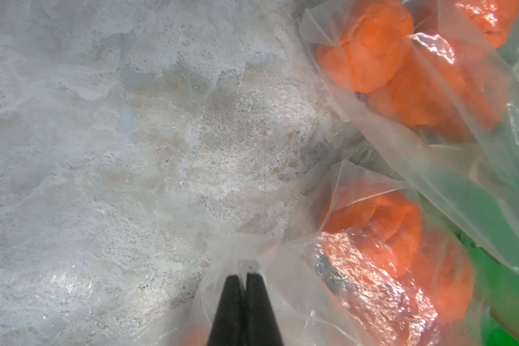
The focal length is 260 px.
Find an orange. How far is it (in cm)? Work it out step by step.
Pixel: (362, 63)
Edge pixels: (346, 26), (399, 67)
Size in pixels = √((399 − 346)² + (67 − 26)²) = 67 px
Real size ≈ 4.7 cm
Distance = focal length × real size / size in pixels = 260 × 4.7 / 67 = 18.2 cm
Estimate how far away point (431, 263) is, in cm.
19.4
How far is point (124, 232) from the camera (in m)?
0.191
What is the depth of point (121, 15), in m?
0.184
